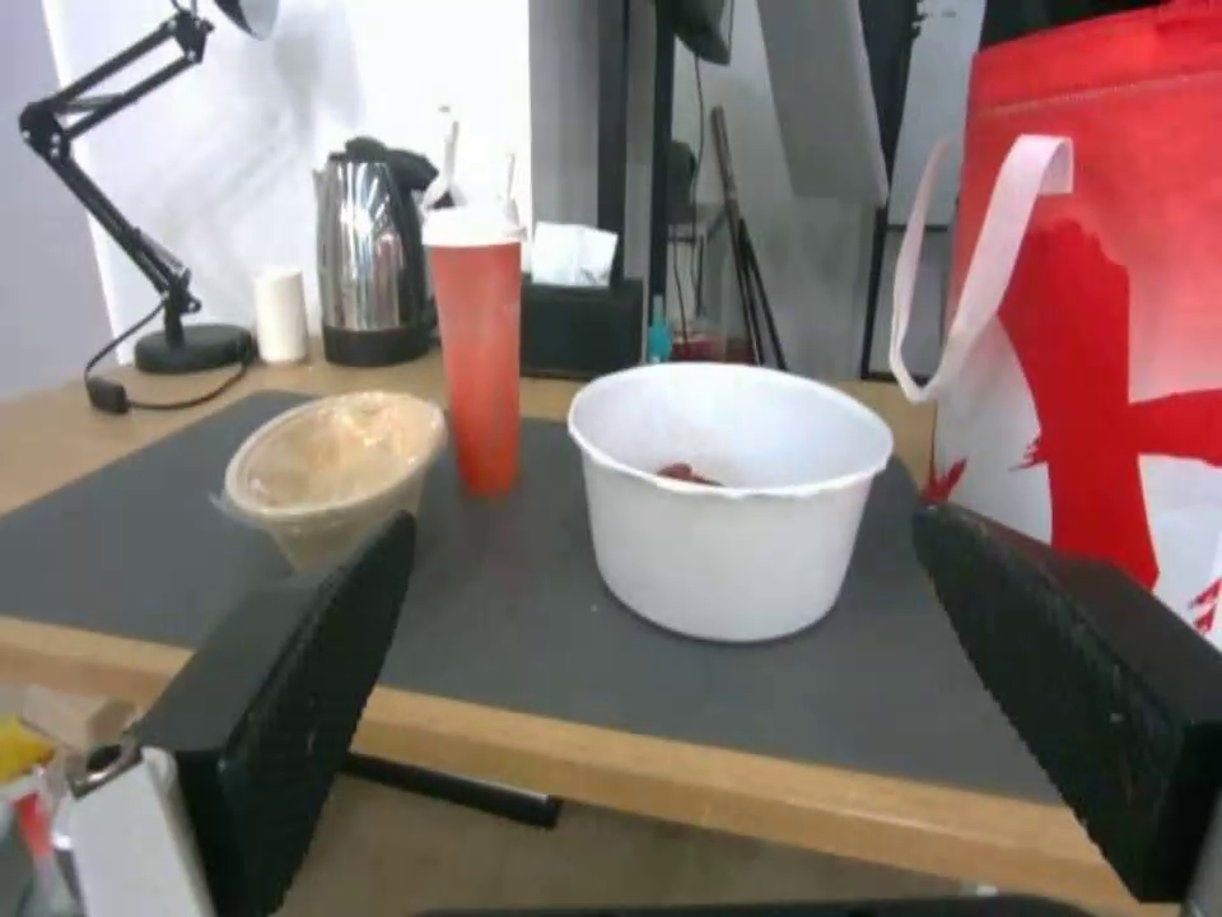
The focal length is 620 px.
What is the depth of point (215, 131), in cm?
101.8
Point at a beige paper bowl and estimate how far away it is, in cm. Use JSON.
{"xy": [335, 464], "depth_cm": 53.0}
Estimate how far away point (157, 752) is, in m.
0.07
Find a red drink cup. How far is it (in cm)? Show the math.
Position in the image: (477, 344)
Endpoints: (442, 356), (519, 345)
Size in the image = √((519 − 442)² + (356 − 345)²) = 78 px
True size ≈ 6.7 cm
Distance from the camera = focal length × true size / size in the image = 620 × 6.7 / 78 = 53.3 cm
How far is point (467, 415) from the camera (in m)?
0.55
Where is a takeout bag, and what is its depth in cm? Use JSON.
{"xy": [1108, 320], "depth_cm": 32.0}
